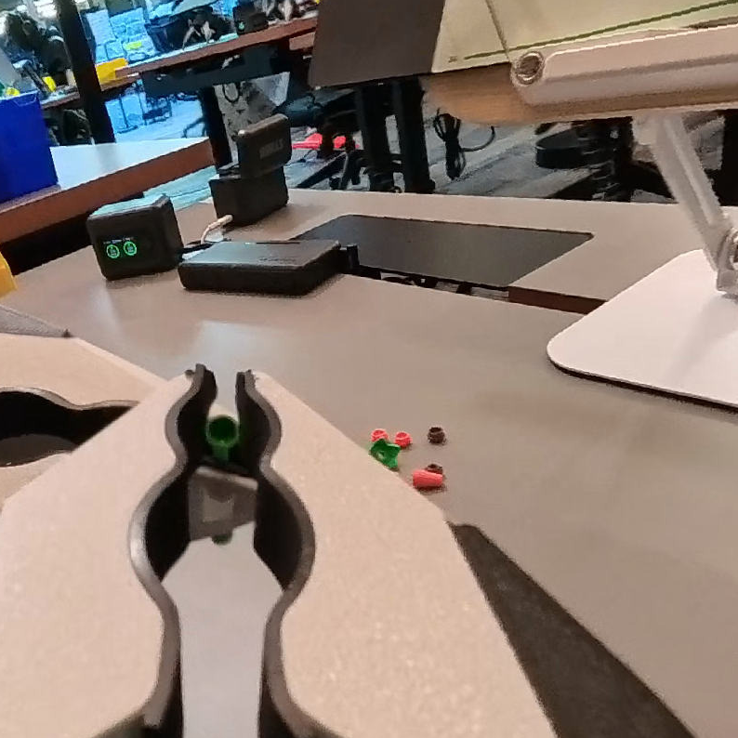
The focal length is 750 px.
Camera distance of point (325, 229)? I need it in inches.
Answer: 27.5 inches
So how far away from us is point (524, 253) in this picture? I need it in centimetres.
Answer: 54.9 centimetres
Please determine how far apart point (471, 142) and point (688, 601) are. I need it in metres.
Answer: 3.973 metres
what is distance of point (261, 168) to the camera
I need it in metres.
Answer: 0.745 metres
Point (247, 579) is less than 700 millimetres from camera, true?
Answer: Yep
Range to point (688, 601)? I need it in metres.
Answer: 0.246 metres
